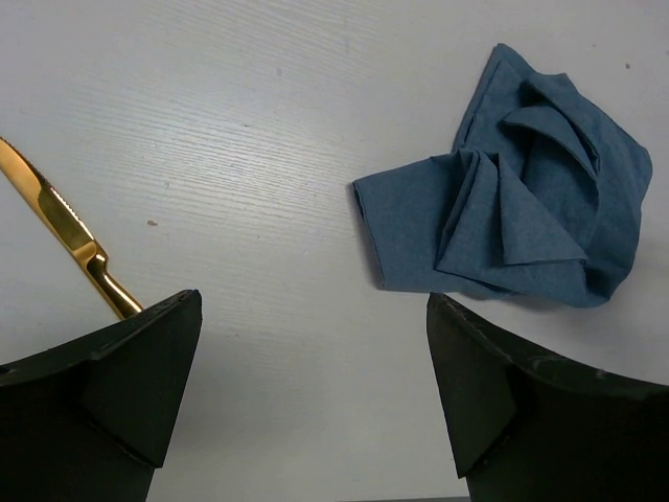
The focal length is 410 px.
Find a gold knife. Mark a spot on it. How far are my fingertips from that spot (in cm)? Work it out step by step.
Where the fingertips would meet: at (311, 301), depth ≈ 14.9 cm
Gold knife: at (33, 187), depth ≈ 26.8 cm
Ahead = object depth − fingertip depth = 26.8 − 14.9 = 11.9 cm
Right of the fingertips ≈ -18.8 cm
Down from the fingertips ≈ -6.1 cm
Straight-line distance = √(ahead² + right² + down²) = √(11.9² + (-18.8)² + (-6.1)²) = 23.1 cm
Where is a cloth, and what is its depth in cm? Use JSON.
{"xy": [530, 209], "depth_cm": 34.2}
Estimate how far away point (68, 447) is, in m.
0.075
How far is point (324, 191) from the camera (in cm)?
33.7
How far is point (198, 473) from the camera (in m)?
0.309
